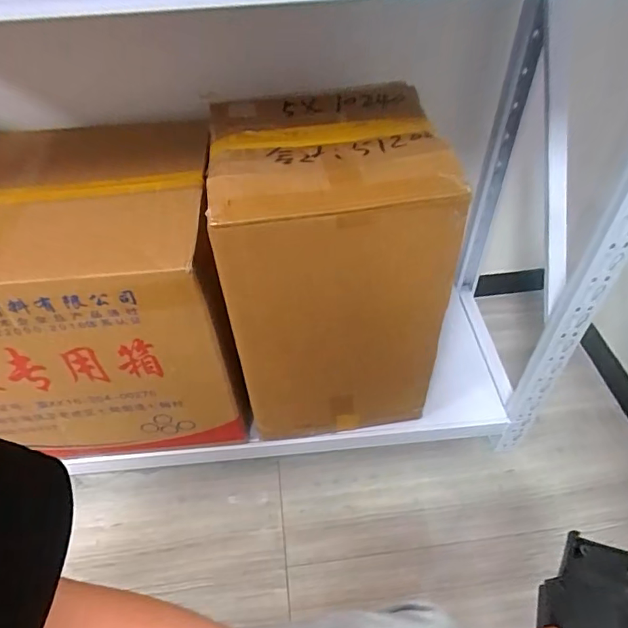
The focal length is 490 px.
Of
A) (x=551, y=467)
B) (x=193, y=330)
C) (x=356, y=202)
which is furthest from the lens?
(x=551, y=467)

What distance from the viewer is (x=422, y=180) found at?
0.58m

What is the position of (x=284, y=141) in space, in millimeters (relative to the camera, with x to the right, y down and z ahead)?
(-38, -227, 647)

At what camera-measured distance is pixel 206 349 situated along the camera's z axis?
70.8cm

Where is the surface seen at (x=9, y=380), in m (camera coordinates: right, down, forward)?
(-0.452, 0.099, 0.730)

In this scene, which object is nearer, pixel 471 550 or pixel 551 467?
pixel 471 550

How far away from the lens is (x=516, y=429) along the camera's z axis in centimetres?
99.3

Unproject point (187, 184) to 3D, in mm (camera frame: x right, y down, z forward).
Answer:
(-183, -187, 712)

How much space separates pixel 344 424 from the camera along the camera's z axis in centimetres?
91.8

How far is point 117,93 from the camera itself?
0.76m

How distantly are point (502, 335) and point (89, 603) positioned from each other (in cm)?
121.0

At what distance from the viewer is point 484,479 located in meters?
1.03

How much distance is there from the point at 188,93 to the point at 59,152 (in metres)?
0.32

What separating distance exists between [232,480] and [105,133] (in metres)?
0.72

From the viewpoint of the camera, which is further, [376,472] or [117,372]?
[376,472]

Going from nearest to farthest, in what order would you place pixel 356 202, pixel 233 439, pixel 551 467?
pixel 356 202 → pixel 233 439 → pixel 551 467

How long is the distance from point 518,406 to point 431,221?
1.632 ft

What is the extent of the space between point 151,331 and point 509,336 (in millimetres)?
992

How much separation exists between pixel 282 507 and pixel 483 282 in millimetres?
779

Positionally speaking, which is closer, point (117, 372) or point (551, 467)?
point (117, 372)

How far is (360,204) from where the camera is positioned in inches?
22.38

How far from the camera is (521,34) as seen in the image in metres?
0.78

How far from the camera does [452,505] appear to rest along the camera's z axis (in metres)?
1.00
